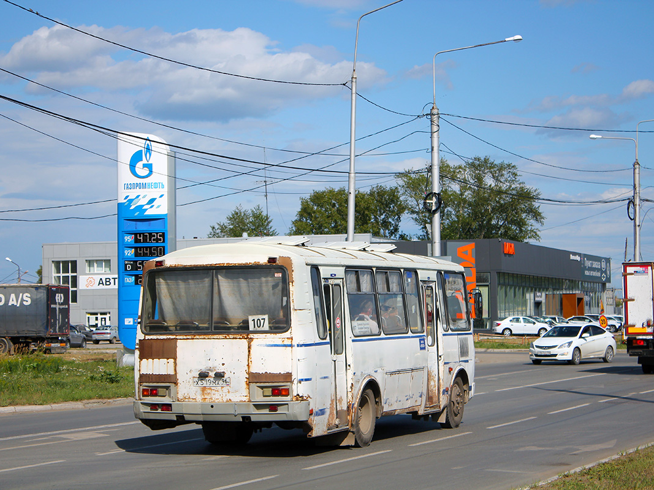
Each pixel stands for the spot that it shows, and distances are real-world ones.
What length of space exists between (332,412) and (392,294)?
2.57 metres

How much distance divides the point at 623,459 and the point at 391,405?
11.7 ft

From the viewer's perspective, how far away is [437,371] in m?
13.5

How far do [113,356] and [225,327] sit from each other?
2922cm

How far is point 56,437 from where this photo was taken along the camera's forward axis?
13.2 metres

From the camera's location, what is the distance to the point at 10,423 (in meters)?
15.6

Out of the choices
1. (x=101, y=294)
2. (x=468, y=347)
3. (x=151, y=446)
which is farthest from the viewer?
(x=101, y=294)

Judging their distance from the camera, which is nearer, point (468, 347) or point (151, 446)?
point (151, 446)

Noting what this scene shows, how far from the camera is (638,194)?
3943cm

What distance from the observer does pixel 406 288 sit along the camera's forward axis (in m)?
13.0

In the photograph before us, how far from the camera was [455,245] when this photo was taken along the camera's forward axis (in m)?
35.9

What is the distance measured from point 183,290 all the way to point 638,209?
3330 centimetres

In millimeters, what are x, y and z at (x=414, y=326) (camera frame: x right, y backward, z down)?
(1395, -12944, 1311)

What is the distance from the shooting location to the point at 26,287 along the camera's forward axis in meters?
46.0

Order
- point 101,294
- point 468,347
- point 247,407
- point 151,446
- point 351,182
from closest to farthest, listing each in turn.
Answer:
point 247,407
point 151,446
point 468,347
point 351,182
point 101,294

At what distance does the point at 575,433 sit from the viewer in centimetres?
1304

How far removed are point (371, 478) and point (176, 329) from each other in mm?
3330

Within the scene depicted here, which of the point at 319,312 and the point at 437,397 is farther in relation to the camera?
the point at 437,397

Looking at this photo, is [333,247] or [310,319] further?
[333,247]

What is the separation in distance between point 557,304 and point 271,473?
6779cm

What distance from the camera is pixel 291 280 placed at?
1032 centimetres

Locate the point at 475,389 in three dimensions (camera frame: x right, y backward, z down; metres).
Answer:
(4.05, -21.96, 3.93)

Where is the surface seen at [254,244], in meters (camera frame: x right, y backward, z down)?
(-0.98, -10.94, 0.00)
